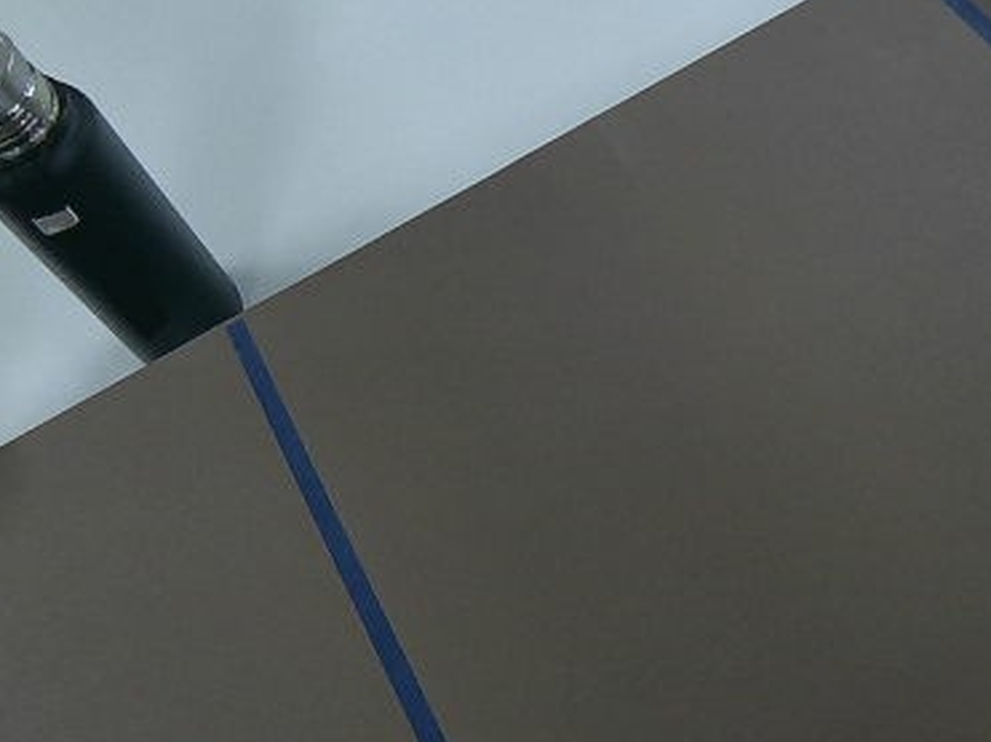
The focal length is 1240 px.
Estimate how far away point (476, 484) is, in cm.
55.4
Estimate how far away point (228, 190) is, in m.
0.801
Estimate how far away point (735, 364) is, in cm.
56.2
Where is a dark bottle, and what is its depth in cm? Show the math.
Position in the image: (38, 148)
Edge pixels: (24, 242), (122, 144)
Size in the image = √((122 - 24)² + (242 - 144)²) = 139 px
True size ≈ 6.6 cm
Depth = focal length × true size / size in the image = 1240 × 6.6 / 139 = 58.9 cm
